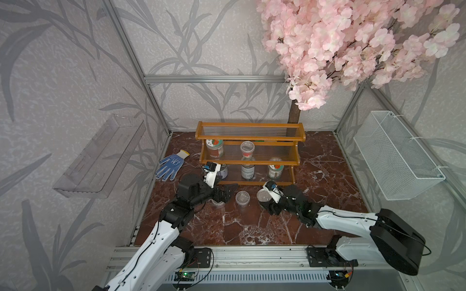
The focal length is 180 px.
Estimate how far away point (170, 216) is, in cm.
53.4
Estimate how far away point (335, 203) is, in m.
0.912
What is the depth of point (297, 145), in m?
0.910
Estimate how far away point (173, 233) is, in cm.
50.9
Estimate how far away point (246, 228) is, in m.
0.832
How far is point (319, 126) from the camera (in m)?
1.262
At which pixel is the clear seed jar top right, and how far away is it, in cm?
(243, 198), 86.5 cm
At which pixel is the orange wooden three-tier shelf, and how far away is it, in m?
(247, 153), 0.873 m
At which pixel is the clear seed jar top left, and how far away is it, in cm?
(212, 206), 89.8 cm
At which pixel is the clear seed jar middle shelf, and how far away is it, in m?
(247, 147), 0.868 m
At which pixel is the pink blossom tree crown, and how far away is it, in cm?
(312, 59), 51.6 cm
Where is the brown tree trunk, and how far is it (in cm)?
(294, 114), 90.3 cm
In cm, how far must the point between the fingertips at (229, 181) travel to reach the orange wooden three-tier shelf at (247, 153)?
18.5
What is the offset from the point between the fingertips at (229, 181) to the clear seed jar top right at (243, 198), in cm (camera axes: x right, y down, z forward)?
5.3, 10.5, 12.0
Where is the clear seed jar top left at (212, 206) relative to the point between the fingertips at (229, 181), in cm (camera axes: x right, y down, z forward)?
-10.0, 15.4, 15.4
